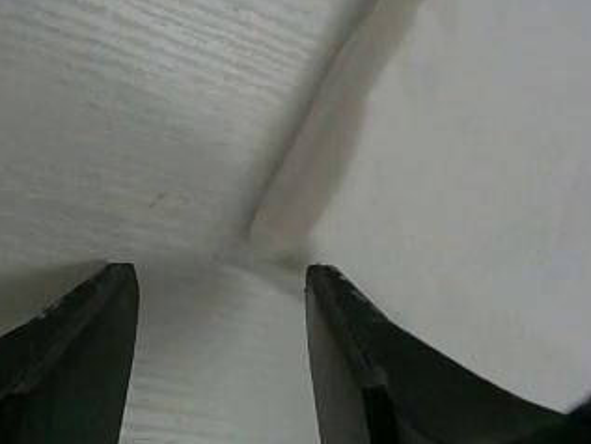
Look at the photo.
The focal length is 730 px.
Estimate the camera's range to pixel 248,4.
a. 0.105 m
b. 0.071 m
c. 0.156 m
c.
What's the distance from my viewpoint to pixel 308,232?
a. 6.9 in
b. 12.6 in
a.
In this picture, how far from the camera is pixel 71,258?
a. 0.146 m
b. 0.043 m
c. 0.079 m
a.
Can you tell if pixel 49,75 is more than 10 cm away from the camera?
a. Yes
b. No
a.
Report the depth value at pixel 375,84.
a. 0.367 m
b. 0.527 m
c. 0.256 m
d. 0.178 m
d.
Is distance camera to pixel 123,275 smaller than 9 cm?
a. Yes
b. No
b.
